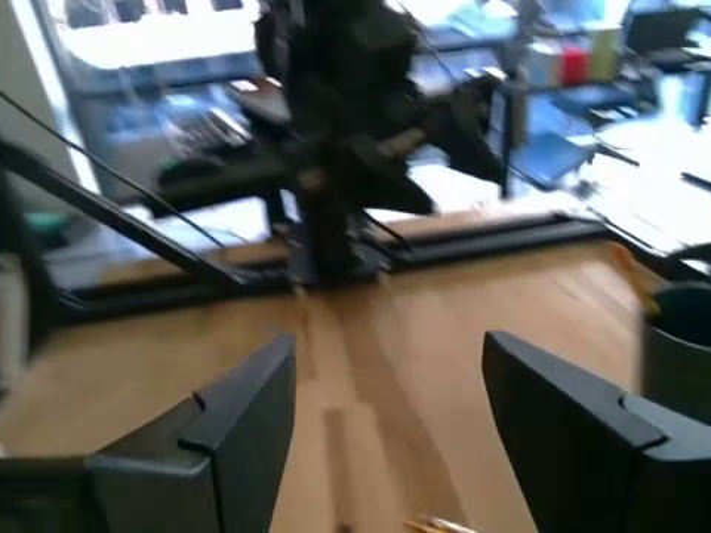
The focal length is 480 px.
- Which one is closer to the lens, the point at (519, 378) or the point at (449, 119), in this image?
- the point at (519, 378)
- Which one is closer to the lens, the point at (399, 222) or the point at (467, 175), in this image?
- the point at (467, 175)
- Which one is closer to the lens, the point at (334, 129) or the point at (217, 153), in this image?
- the point at (334, 129)
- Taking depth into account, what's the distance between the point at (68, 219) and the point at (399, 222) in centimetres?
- 313.8 centimetres
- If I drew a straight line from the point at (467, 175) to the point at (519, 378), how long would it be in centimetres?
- 28.4 centimetres
